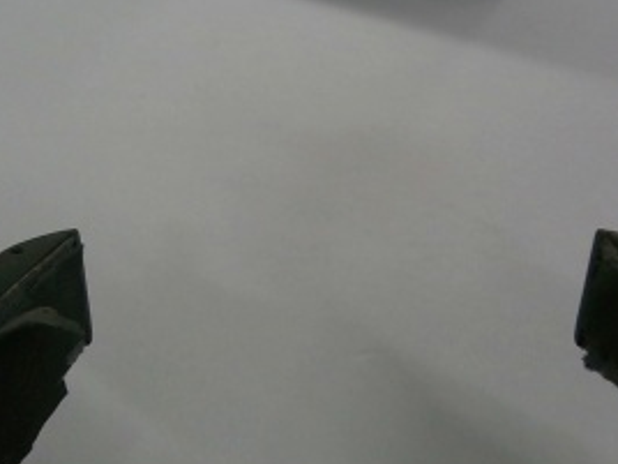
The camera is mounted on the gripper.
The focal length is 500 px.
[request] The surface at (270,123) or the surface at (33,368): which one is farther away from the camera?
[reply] surface at (270,123)
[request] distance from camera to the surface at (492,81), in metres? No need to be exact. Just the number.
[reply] 0.20
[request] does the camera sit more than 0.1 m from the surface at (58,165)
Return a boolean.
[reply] True
